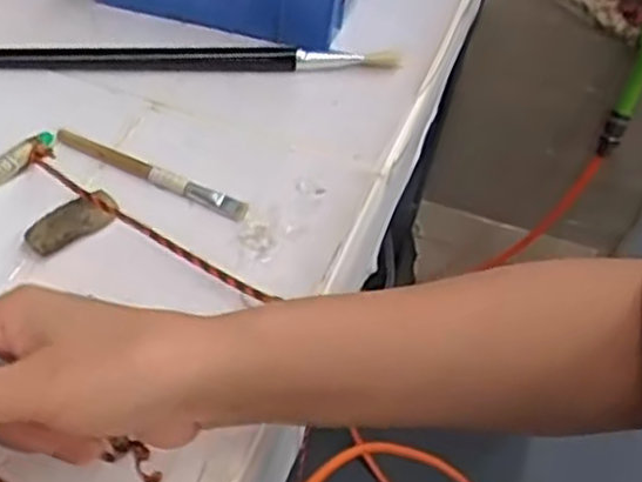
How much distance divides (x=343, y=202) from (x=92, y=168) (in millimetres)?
153

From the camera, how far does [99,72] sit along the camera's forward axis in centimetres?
57.0

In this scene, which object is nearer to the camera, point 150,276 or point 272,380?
point 272,380

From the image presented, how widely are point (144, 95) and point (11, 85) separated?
0.288ft

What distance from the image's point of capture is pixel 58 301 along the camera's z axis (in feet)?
1.107

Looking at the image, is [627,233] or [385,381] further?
[627,233]

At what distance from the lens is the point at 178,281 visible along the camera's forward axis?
0.457m

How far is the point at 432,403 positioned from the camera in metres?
0.376

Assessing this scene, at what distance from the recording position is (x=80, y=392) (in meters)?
0.308

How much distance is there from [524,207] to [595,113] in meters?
0.180

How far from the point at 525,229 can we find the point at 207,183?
67.6 centimetres

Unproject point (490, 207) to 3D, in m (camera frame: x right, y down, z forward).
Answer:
(0.211, -0.042, 1.087)

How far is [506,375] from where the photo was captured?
377mm

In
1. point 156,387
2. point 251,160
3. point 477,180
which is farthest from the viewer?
point 477,180

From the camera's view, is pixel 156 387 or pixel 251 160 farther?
pixel 251 160

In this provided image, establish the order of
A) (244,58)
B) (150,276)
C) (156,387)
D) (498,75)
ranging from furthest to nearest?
(498,75) → (244,58) → (150,276) → (156,387)

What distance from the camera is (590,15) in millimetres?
840

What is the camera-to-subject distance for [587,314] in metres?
0.374

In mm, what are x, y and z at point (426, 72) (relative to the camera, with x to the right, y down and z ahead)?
(76, -121, 619)

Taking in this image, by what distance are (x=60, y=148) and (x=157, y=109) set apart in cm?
7.8

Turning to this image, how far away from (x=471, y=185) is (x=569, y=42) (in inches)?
9.44

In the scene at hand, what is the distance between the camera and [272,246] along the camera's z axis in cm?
48.4

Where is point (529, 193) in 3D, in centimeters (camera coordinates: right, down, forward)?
(25.4, -5.8, 106.2)
